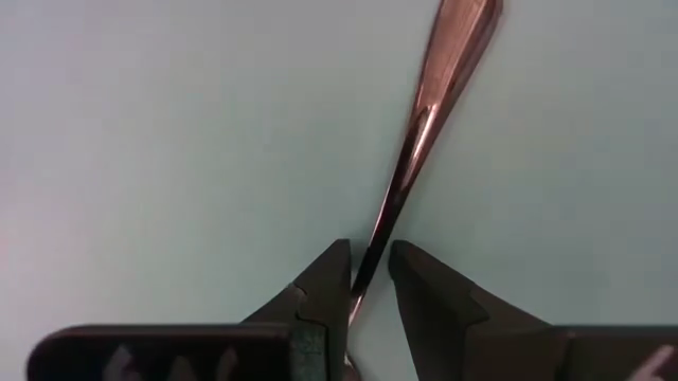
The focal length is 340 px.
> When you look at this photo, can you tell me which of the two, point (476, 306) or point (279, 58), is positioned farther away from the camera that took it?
Point (279, 58).
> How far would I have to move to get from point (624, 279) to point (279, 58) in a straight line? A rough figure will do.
11 centimetres.
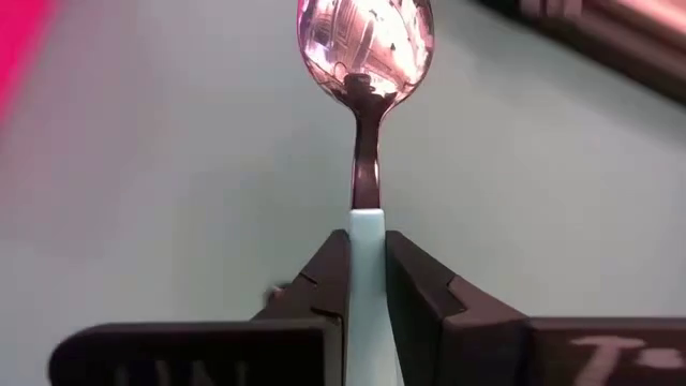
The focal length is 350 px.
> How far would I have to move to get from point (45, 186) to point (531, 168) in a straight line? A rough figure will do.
22 centimetres.
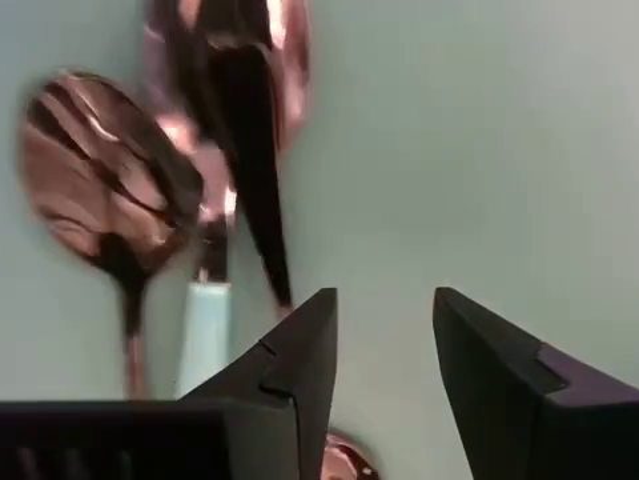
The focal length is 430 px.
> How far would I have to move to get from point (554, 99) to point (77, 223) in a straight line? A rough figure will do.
13 centimetres.
